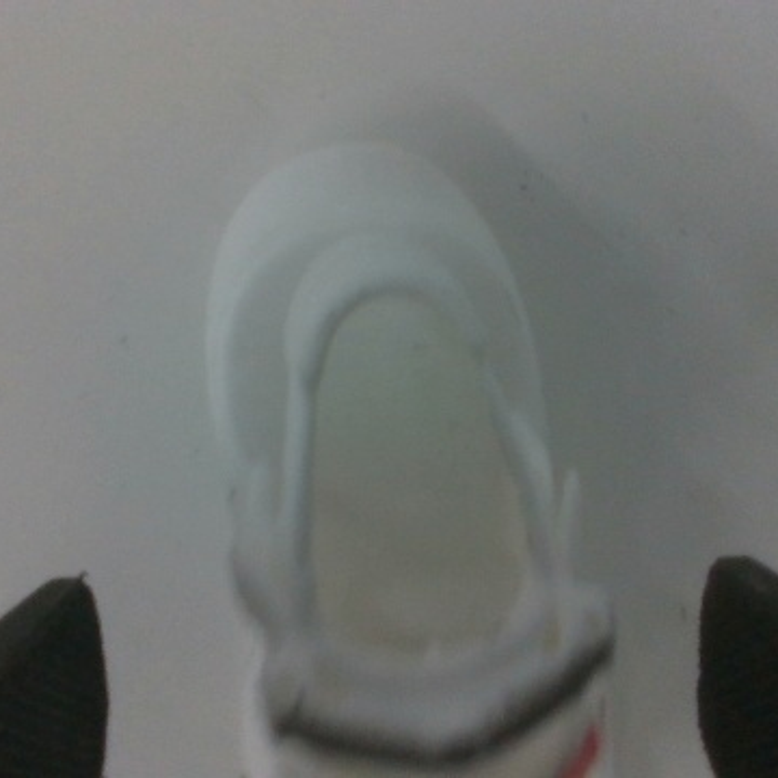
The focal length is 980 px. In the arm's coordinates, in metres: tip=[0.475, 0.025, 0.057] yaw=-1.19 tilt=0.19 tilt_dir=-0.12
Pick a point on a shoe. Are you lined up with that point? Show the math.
Shoe: pixel (394, 476)
Where the gripper would land: (374, 498)
Gap right in the image ≈ 0.004 m
Gap up in the image ≈ 0.004 m
Image right, in the arm's axes = (cos(yaw), sin(yaw)) = (cos(-1.19), sin(-1.19)) = (0.372, -0.928)
Image up, in the arm's axes = (-sin(yaw), cos(yaw)) = (0.928, 0.372)
Move = gap right · image right + gap up · image up = 0.004 · (0.372, -0.928) + 0.004 · (0.928, 0.372) = (0.005, -0.002) m
New position = tip + move = (0.475, 0.025) + (0.005, -0.002) = (0.480, 0.023) m
Length of the move = √(0.005² + (-0.002)²) = 0.005 m
Lined up (within 0.02 m)? 0.005 < 0.02, so yes
